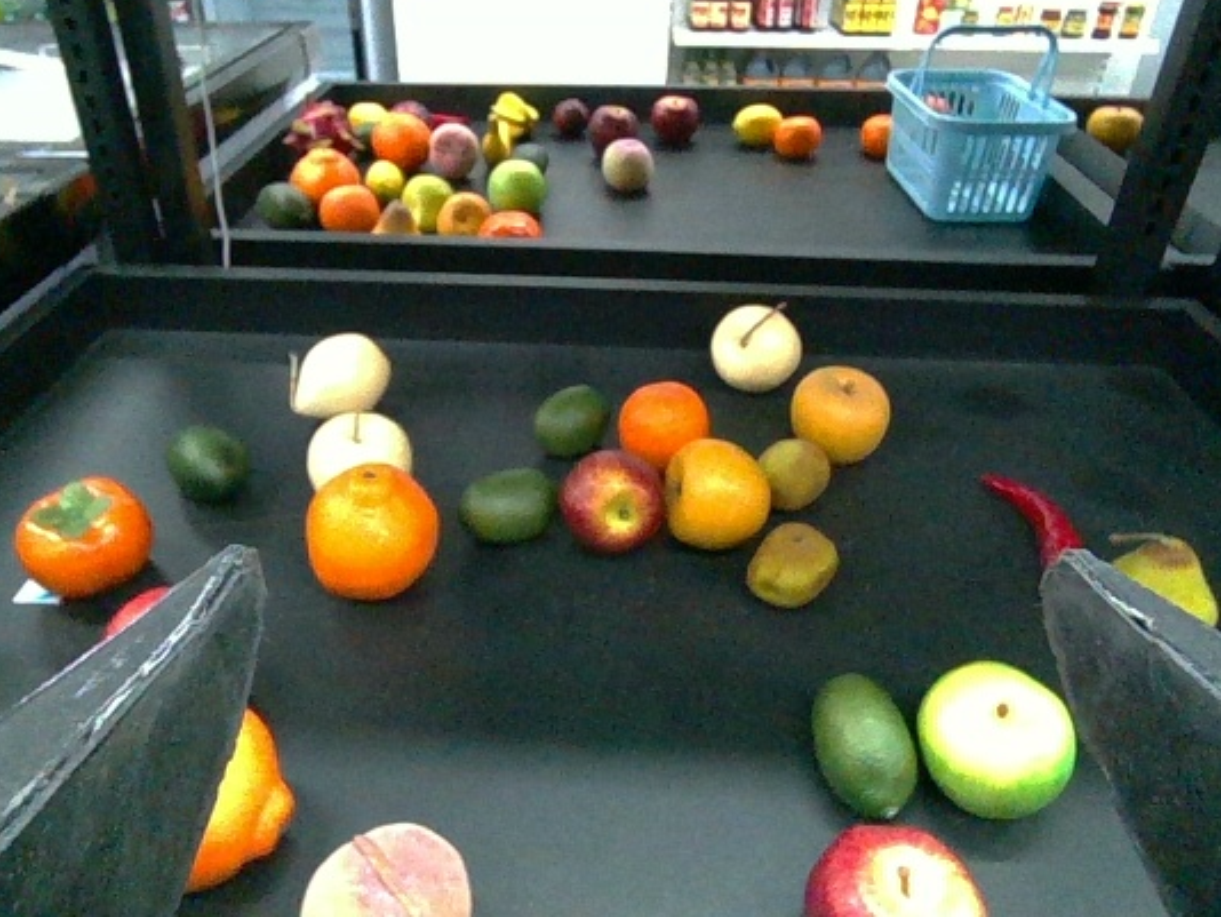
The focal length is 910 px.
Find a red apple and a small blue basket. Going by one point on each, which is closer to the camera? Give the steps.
Red apple: pixel (609, 499), depth ≈ 67.7 cm
Small blue basket: pixel (970, 161), depth ≈ 134.0 cm
Compare the depths: 67.7 < 134.0
Answer: red apple
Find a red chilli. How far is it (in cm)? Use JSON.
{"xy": [1007, 488], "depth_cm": 75.7}
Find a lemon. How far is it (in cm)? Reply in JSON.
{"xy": [757, 122], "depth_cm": 172.7}
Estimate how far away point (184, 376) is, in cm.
92.7
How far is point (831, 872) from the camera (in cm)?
43.9
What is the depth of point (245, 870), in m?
0.49
